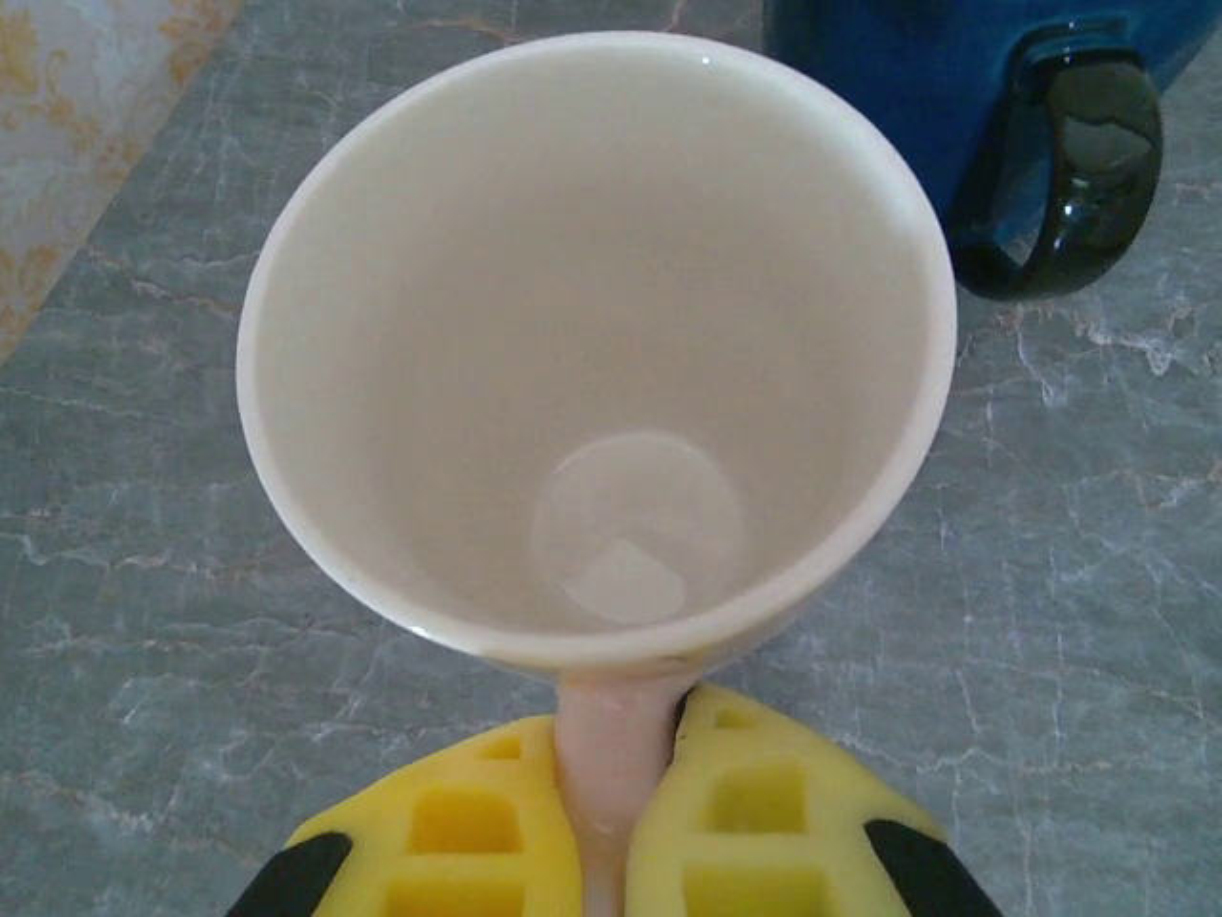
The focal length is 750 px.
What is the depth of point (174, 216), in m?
0.236
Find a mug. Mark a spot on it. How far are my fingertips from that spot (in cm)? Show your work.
Where the fingertips would meet: at (611, 738), depth ≈ 9.4 cm
Mug: at (596, 339), depth ≈ 13.2 cm
Ahead = object depth − fingertip depth = 13.2 − 9.4 = 3.8 cm
Right of the fingertips ≈ -0.2 cm
Down from the fingertips ≈ -5.6 cm
Straight-line distance = √(ahead² + right² + down²) = √(3.8² + (-0.2)² + (-5.6)²) = 6.8 cm
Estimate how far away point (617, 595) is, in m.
0.134
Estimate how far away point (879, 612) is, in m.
0.168
